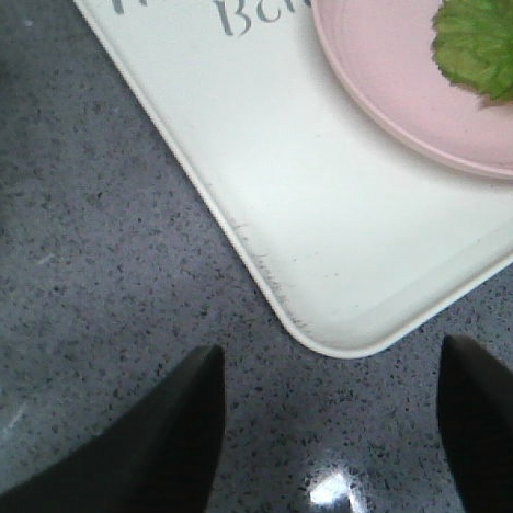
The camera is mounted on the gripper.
Prompt: Along the gripper's forward direction, how far do the fingertips have left to the tray seen at <361, 236>, in inches? Roughly is fine.
Response: 6 inches.

Prompt: State whether the tray seen at <361, 236> appears left or right of the gripper.
Response: Right.

